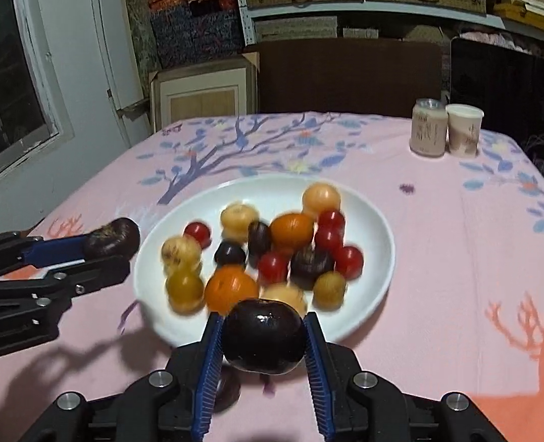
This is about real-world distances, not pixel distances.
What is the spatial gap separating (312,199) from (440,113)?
0.987ft

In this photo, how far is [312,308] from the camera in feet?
0.86

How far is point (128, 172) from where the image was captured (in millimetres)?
564

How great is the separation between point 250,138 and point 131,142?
127.0cm

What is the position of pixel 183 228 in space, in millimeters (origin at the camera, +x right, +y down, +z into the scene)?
(-106, 8, 363)

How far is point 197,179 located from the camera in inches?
19.75

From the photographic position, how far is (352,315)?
230 millimetres

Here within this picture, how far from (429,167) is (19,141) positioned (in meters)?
1.58

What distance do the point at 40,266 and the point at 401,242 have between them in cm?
34.4

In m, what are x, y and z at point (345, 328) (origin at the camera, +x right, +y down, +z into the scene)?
(0.053, 0.077, 0.210)

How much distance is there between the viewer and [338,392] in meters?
0.07

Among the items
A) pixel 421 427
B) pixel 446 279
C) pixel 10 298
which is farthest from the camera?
pixel 446 279

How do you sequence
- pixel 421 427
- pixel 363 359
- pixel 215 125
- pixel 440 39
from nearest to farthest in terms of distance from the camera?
pixel 421 427, pixel 363 359, pixel 215 125, pixel 440 39

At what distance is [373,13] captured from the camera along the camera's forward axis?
1122 mm

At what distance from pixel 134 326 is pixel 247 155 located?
14.68 inches

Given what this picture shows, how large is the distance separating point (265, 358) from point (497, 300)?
0.863 feet

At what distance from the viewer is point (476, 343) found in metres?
0.21

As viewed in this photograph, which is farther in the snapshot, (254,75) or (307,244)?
(254,75)

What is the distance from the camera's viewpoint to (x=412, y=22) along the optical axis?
1.08 meters

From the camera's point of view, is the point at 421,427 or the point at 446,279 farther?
the point at 446,279

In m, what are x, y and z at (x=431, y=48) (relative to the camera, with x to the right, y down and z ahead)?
(0.671, -0.740, 1.039)

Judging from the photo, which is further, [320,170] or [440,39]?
[440,39]

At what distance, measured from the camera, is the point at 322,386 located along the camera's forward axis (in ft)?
0.24
